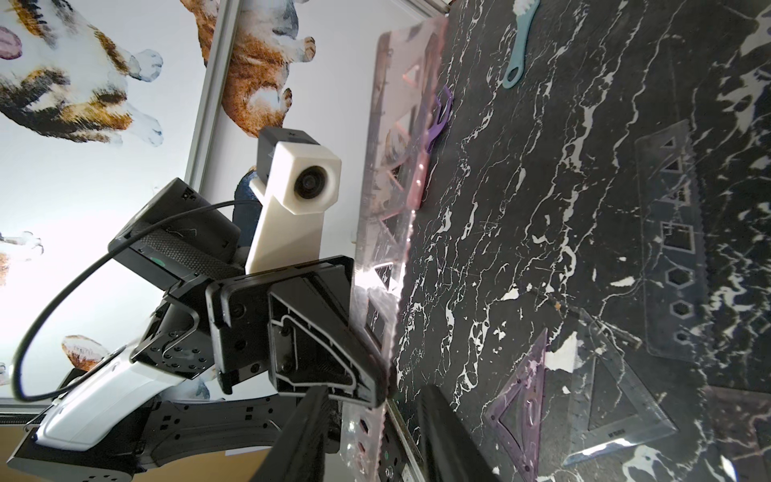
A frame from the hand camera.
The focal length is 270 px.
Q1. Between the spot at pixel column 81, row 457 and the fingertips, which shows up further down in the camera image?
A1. The spot at pixel column 81, row 457 is further down in the camera image.

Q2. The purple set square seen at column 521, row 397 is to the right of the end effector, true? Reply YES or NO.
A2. YES

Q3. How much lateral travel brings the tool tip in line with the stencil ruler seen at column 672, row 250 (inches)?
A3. It comes to 8.3 in to the right.

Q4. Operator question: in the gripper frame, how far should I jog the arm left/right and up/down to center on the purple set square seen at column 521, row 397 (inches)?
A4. Go 5.6 in to the right and 6.1 in down.

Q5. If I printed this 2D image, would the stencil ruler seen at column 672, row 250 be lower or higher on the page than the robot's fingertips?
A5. The stencil ruler seen at column 672, row 250 is higher in the 2D image.

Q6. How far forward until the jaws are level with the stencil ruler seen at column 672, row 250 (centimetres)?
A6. 10.9 cm or so.

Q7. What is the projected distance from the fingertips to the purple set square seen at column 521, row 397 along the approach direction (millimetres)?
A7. Roughly 112 mm ahead of the tips.

